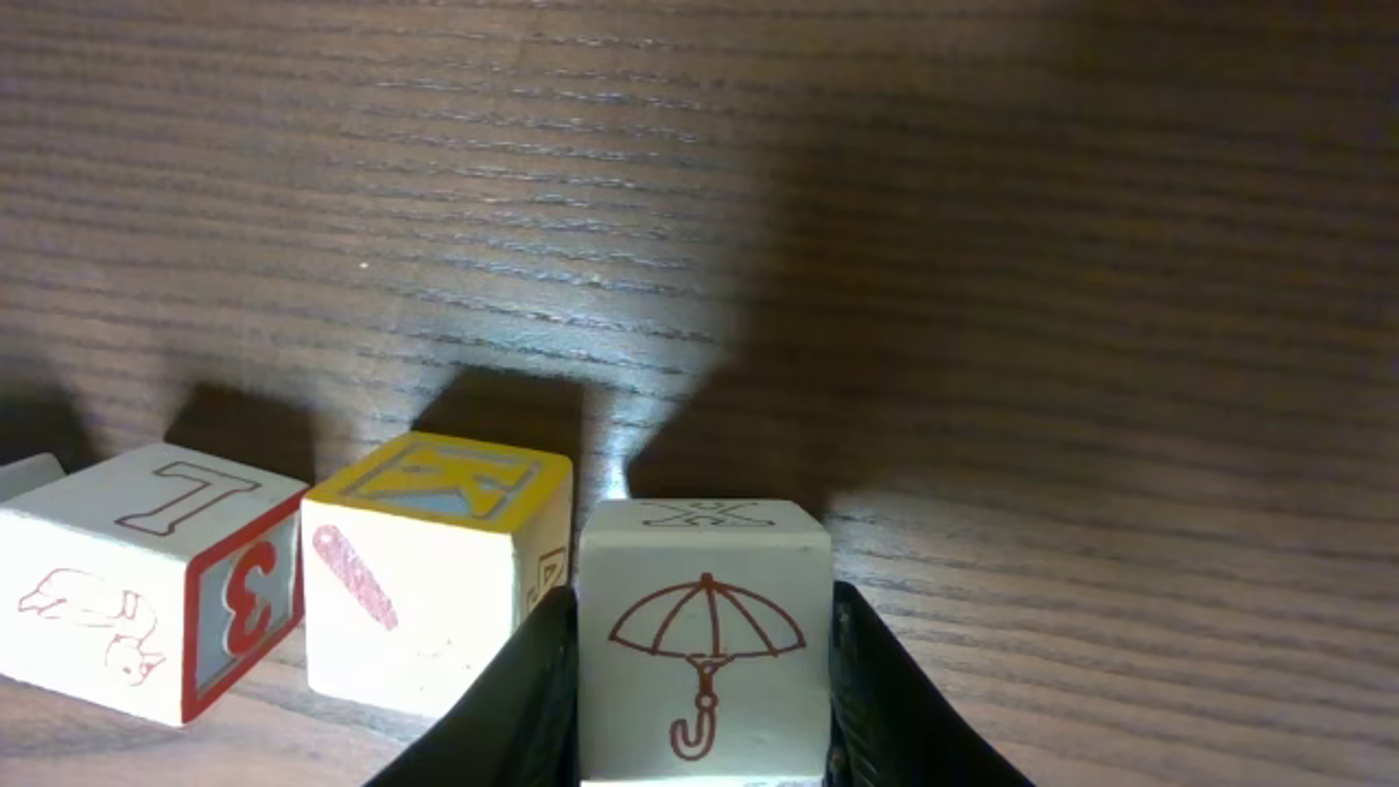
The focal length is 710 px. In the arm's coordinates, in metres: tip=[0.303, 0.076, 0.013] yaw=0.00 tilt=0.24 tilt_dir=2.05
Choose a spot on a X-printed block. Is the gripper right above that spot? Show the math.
X-printed block: pixel (707, 578)
Where the gripper would land: (691, 650)
Gap right in the image ≈ 0.003 m
Gap up in the image ≈ 0.013 m
Image right, in the arm's axes = (cos(yaw), sin(yaw)) = (cos(0.00), sin(0.00)) = (1.000, 0.000)
Image up, in the arm's axes = (-sin(yaw), cos(yaw)) = (0.000, 1.000)
Move = gap right × image right + gap up × image up = 0.003 × (1.000, 0.000) + 0.013 × (0.000, 1.000) = (0.003, 0.013) m
New position = tip + move = (0.303, 0.076) + (0.003, 0.013) = (0.306, 0.089) m
Distance to move = √(0.003² + 0.013²) = 0.013 m
Lined up (within 0.02 m)? 0.013 < 0.02, so yes
